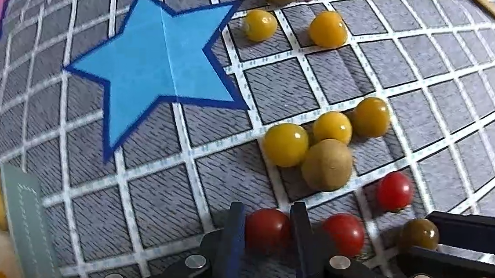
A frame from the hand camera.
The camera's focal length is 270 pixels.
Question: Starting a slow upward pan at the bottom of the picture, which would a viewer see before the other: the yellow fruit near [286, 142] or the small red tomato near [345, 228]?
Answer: The small red tomato.

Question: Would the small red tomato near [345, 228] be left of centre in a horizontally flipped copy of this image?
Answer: Yes.

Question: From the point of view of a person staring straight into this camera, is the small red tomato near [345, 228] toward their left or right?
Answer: Left.

